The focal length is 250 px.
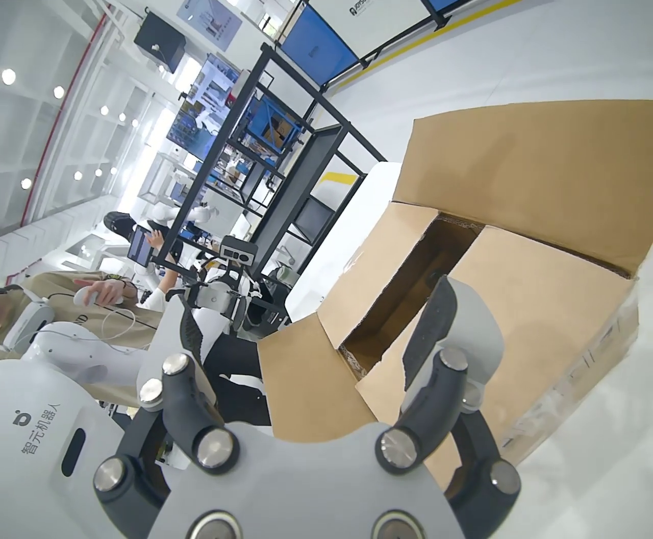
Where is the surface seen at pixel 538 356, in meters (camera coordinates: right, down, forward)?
(0.165, 0.061, 0.179)

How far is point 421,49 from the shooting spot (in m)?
2.236

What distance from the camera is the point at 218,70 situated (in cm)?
352.6

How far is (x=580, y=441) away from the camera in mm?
240

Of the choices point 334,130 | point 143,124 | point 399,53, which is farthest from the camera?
point 143,124

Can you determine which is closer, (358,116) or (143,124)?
(358,116)

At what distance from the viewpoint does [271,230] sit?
3.528ft

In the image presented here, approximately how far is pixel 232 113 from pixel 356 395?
89.1cm

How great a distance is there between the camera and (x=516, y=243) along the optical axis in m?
0.224

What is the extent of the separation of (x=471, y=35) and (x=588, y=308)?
8.549 ft

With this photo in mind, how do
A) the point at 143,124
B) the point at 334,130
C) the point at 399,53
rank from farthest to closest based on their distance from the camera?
the point at 143,124 > the point at 399,53 > the point at 334,130

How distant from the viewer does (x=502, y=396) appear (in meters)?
0.190

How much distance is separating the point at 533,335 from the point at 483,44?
2374 millimetres

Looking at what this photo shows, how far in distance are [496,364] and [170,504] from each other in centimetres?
9.1

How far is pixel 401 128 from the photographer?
1.950 meters

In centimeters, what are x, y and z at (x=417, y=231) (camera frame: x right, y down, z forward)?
(13.0, -5.7, 33.0)

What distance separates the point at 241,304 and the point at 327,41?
418.8cm

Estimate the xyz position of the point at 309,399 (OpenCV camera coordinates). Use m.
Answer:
(-0.013, 0.160, 0.320)

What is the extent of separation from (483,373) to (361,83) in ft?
13.206

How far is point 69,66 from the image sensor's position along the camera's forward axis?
119.91 inches

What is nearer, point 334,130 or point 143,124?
point 334,130

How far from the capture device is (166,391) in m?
0.070

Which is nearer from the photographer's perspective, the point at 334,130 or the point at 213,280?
the point at 213,280
